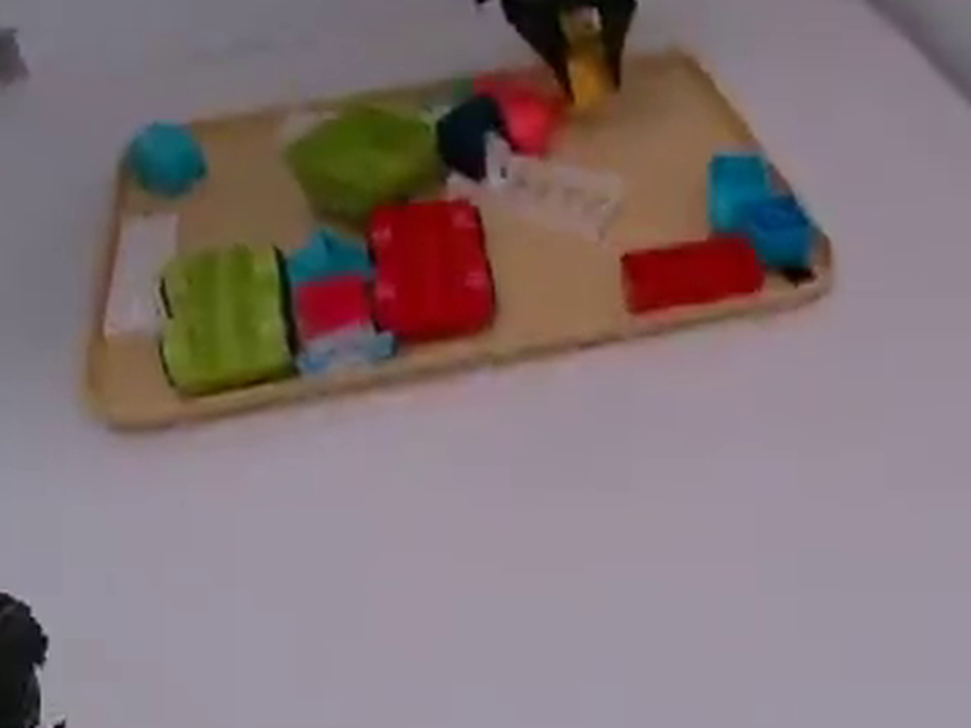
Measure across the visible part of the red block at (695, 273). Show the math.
Actual size ≈ 6.7 cm
Edges: (626, 286), (759, 261)
Size in pixels = √((759 - 626)² + (286 - 261)²) = 135 px
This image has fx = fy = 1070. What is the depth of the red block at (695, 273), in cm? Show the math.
Distance = focal length · actual size / size in pixels = 1070 · 6.7 / 135 = 53.1 cm
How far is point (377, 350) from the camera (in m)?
0.50
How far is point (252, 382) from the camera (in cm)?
49.4
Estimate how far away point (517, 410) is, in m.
0.48
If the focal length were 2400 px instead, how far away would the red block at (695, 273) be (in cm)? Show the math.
Distance = focal length · actual size / size in pixels = 2400 · 6.7 / 135 = 119.1 cm
